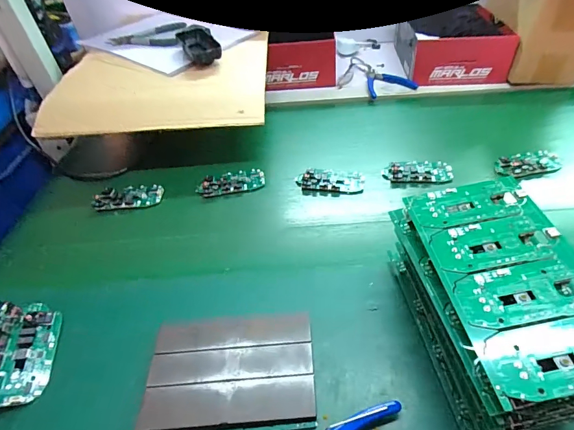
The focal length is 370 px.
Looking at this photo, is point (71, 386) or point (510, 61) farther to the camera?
point (510, 61)

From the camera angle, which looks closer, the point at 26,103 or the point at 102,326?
the point at 102,326

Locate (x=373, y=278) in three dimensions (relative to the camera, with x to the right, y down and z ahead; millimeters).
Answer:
(96, 70, 400)

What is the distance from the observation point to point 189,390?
32.7 centimetres

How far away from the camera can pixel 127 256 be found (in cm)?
45.2

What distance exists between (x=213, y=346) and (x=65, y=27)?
2.731ft

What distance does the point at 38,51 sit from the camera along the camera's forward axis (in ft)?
2.043

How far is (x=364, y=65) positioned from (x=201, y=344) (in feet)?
2.094

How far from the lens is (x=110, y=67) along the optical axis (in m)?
0.582

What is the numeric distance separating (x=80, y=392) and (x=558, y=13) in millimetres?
812

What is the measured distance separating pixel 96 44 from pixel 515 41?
739mm

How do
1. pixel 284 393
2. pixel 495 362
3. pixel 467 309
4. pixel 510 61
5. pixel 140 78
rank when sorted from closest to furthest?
pixel 495 362, pixel 467 309, pixel 284 393, pixel 140 78, pixel 510 61

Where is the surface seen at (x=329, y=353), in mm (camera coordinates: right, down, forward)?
(40, 131, 345)

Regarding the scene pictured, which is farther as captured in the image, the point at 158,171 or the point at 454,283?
the point at 158,171

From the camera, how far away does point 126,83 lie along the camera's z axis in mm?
580

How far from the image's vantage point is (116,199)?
525 millimetres

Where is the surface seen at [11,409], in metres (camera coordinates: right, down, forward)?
(-0.236, 0.168, 0.334)

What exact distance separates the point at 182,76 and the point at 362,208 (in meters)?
0.356

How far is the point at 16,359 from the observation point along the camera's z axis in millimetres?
355

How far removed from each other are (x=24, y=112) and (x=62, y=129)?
188mm

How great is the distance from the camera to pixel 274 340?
14.00 inches

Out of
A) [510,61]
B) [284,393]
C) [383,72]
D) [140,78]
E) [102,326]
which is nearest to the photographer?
[284,393]

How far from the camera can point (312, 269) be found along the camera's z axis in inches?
16.46
